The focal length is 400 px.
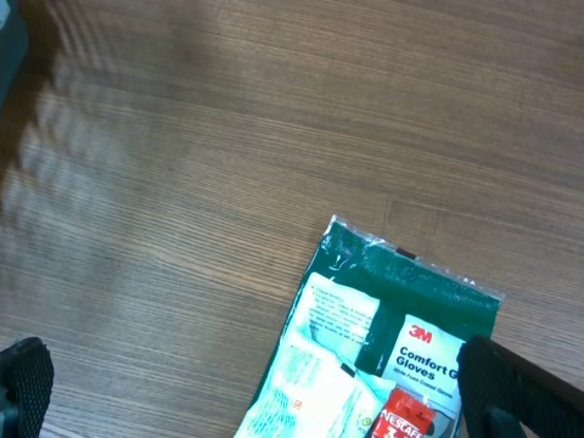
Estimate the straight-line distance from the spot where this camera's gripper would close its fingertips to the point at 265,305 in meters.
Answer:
0.195

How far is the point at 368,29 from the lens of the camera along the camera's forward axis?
0.358m

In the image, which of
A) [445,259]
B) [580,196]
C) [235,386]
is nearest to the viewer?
[235,386]

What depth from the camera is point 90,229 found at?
28.6 cm

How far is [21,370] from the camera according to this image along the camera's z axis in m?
0.078

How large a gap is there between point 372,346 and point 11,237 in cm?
27.5

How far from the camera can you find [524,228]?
0.326 m

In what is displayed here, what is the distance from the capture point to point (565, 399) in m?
0.070

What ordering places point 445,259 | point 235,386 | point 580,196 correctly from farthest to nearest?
point 580,196 → point 445,259 → point 235,386

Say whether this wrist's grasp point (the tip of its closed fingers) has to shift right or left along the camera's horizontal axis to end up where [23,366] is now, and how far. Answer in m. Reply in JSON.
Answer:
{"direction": "left", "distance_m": 0.048}

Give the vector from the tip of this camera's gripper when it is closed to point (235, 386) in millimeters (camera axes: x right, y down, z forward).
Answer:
(-30, 82, 176)

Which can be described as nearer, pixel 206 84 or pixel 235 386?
pixel 235 386

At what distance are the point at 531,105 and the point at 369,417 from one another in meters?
0.291

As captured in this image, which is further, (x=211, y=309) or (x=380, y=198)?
(x=380, y=198)

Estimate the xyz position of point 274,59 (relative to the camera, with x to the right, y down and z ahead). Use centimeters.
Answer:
(-1.6, -13.8, 34.0)

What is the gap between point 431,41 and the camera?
362 mm

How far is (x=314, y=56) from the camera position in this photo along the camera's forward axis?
345 mm

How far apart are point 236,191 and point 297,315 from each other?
10.5 centimetres

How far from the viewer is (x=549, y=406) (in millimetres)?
70

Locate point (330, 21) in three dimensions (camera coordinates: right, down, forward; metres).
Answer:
(0.034, -0.176, 0.356)

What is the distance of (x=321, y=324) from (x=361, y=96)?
0.628ft

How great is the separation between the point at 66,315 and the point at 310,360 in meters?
0.176

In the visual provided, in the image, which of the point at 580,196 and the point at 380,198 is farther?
the point at 580,196

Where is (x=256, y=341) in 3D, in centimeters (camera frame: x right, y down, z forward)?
(-2.6, 8.7, 28.0)

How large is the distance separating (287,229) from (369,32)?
0.196 metres

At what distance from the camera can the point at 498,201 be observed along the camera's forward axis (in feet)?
1.081

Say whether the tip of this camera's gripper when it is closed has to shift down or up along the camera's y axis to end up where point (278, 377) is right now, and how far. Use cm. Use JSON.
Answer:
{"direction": "down", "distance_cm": 7.2}
